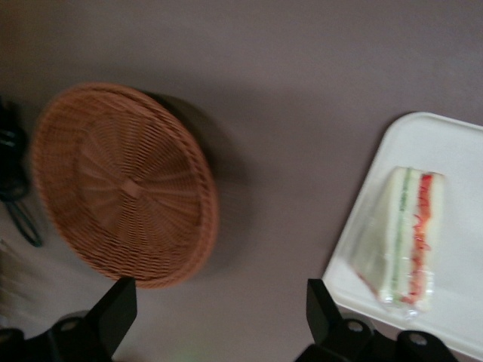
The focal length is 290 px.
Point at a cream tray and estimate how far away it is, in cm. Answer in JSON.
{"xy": [453, 143], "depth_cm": 30.4}
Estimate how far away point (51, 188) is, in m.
0.44
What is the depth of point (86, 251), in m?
0.46
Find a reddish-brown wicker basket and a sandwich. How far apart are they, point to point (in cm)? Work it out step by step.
Reddish-brown wicker basket: at (124, 185), depth ≈ 43.5 cm
Sandwich: at (407, 234), depth ≈ 30.4 cm
Offset across the image ≈ 35.3 cm
Depth offset = 43.5 - 30.4 = 13.1 cm
Total distance = √(offset across the image² + depth offset²) = √(35.3² + 13.1²) = 37.7 cm
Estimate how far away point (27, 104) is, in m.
0.46
